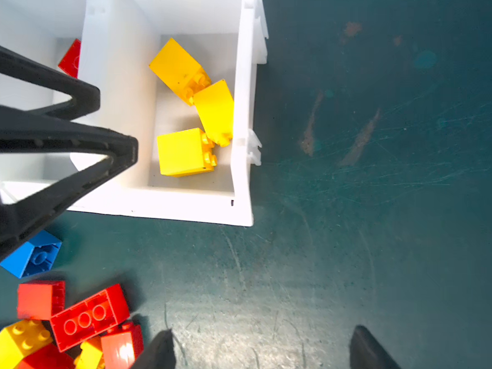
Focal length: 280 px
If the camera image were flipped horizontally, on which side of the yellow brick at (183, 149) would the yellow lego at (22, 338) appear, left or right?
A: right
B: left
A: right
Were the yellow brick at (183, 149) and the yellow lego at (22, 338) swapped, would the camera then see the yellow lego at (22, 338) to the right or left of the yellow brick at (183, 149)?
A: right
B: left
A: right
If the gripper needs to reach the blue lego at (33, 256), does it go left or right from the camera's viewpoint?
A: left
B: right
A: left
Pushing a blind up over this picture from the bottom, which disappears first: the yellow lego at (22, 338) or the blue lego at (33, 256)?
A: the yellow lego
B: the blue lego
A: the yellow lego
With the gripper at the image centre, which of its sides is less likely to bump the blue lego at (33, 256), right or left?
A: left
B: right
B: right
